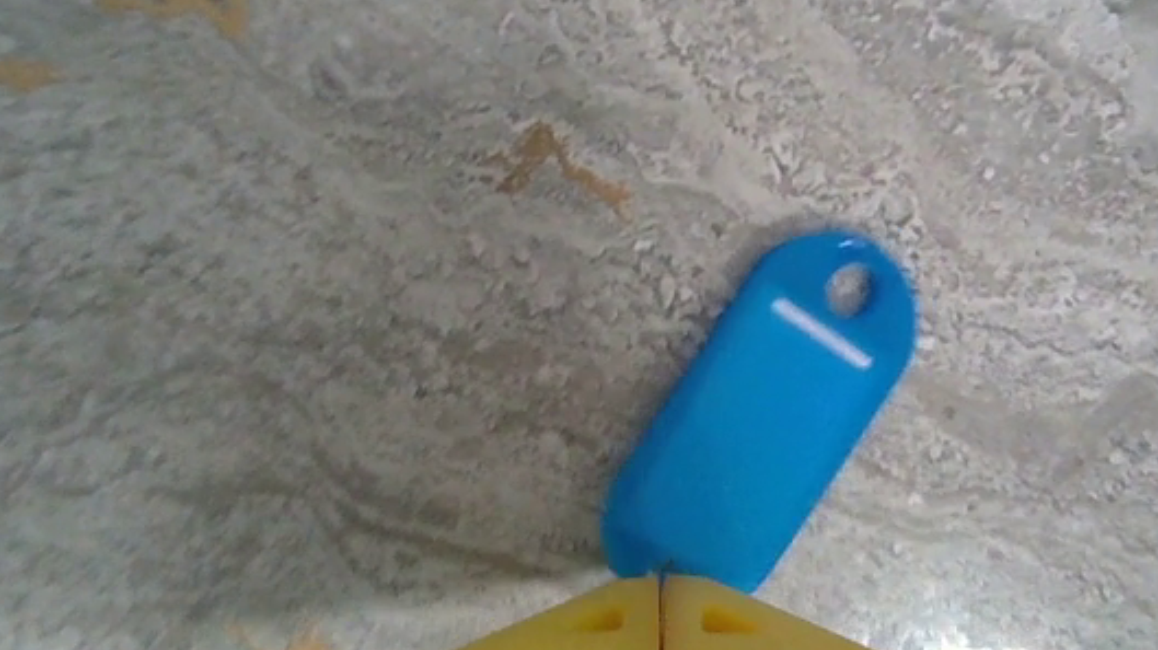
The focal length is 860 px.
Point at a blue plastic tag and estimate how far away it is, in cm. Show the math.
Location: (758, 414)
Edge pixels: (687, 368), (838, 469)
Size in the image = sqrt((838 - 687)^2 + (469 - 368)^2) = 182 px
Physical size: about 2.2 cm
Distance = focal length * physical size / size in the image = 860 * 2.2 / 182 = 10.4 cm
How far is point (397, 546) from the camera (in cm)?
9.8
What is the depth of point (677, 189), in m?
0.10
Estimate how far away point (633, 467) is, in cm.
9.9
